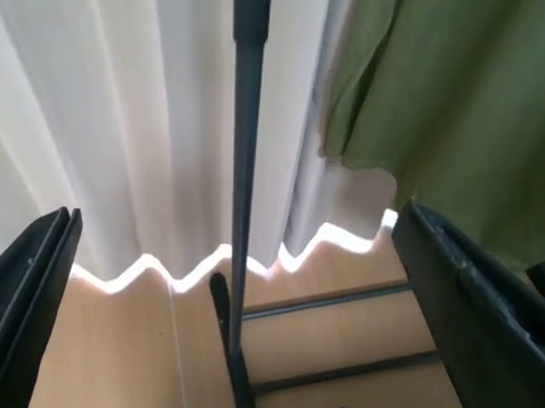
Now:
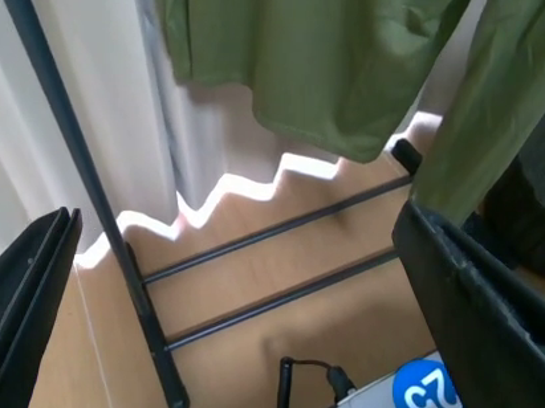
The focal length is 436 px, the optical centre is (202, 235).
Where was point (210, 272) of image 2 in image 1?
[299, 322]
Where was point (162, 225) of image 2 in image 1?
[257, 264]
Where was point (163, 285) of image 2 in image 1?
[254, 325]
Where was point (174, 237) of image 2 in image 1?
[268, 279]
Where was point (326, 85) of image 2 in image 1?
[489, 205]
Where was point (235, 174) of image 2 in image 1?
[335, 224]
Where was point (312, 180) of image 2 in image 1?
hidden
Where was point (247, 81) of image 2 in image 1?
[395, 171]
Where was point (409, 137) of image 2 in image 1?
hidden
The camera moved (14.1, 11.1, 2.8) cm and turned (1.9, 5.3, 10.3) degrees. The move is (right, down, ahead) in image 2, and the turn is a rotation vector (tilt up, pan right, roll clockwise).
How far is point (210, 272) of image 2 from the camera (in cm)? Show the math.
Match in image 1: (299, 322)
Lens distortion: small
With the camera's turn undone = (299, 322) rotated by (-1.9, -5.3, -10.3) degrees = (273, 320)
Shift in x = 273 - 210 = 63 px
Pixels from centre = 273 - 202 = 71 px
Depth = (focal length * move right - pixels from centre * move ahead) / shift = (436 * 14.1 - 71 * 2.8) / 63 = (6147.6 - 198.8) / 63 = 5948.8 / 63 = 94.4 cm
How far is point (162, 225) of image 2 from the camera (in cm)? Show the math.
Match in image 1: (257, 264)
Lens distortion: small
With the camera's turn undone = (257, 264) rotated by (-1.9, -5.3, -10.3) degrees = (222, 272)
Shift in x = 222 - 162 = 60 px
Pixels from centre = 222 - 202 = 20 px
Depth = (focal length * move right - pixels from centre * move ahead) / shift = (436 * 14.1 - 20 * 2.8) / 60 = (6147.6 - 56) / 60 = 6091.6 / 60 = 101.5 cm
